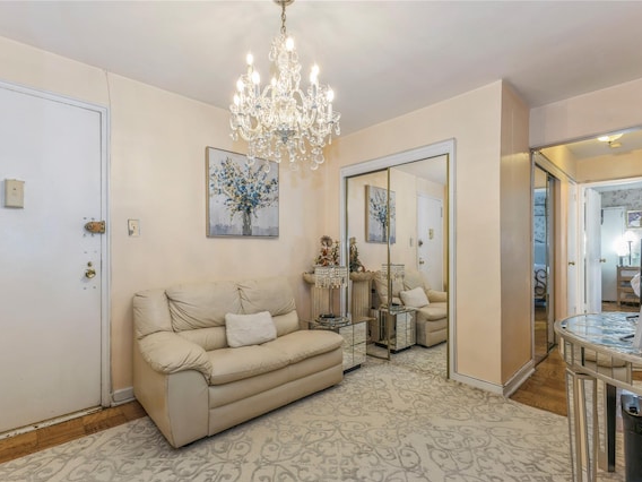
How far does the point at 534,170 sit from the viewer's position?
3391 mm

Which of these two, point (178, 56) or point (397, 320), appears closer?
point (178, 56)

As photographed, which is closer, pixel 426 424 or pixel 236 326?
pixel 426 424

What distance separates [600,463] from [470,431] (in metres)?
0.65

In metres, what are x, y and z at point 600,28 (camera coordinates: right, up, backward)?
(1.77, 1.35, -2.13)

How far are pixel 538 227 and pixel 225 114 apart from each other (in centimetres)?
361

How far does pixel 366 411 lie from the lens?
242cm

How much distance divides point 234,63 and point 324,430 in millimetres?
2734

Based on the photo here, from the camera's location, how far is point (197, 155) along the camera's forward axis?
117 inches

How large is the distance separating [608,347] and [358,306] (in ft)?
9.23

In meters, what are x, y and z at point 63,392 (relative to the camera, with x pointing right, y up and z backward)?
(-1.89, -1.11, -2.23)

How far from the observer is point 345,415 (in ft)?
7.69

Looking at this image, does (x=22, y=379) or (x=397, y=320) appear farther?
(x=397, y=320)

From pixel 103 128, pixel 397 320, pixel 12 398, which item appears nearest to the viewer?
pixel 12 398

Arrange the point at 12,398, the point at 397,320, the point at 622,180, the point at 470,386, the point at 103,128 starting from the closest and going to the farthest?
the point at 12,398 → the point at 103,128 → the point at 470,386 → the point at 397,320 → the point at 622,180

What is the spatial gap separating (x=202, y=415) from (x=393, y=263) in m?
2.44

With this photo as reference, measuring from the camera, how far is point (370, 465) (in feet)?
5.96

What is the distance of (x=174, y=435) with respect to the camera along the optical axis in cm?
185

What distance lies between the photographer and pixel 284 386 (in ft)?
7.88

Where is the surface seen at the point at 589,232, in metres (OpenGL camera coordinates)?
(4.05, 0.13, -5.04)

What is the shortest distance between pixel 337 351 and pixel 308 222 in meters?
1.67

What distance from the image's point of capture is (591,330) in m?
1.47

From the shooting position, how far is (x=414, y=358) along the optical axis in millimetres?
3494
